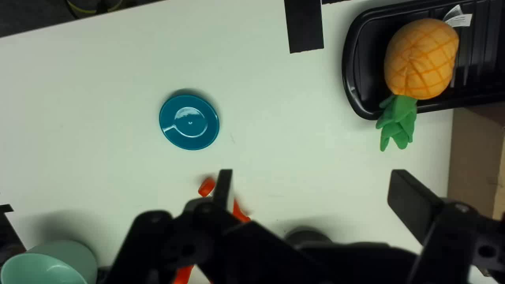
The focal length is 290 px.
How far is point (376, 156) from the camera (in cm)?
48.5
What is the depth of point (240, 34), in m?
0.42
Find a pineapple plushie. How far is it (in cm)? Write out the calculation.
Position in the image: (421, 50)
Opposite edges: (401, 148), (428, 18)
Size in the image = √((428 − 401)² + (148 − 18)²) = 133 px
Actual size ≈ 17.3 cm
Depth = focal length × actual size / size in the image = 290 × 17.3 / 133 = 37.7 cm
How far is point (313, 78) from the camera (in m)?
0.44
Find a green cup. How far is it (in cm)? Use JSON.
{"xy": [74, 264], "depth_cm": 51.2}
